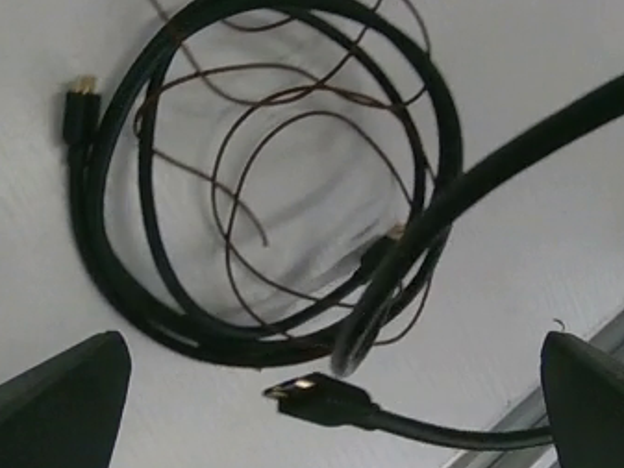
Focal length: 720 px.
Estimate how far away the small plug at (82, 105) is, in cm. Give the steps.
Actual size ≈ 2.7 cm
Opposite edges: (82, 76), (82, 147)
Apparent size = 147 - 76 = 71 px
Distance = focal length × actual size / apparent size = 720 × 2.7 / 71 = 27.4 cm
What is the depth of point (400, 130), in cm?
33.7
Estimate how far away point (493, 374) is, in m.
0.38
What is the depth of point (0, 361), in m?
0.27
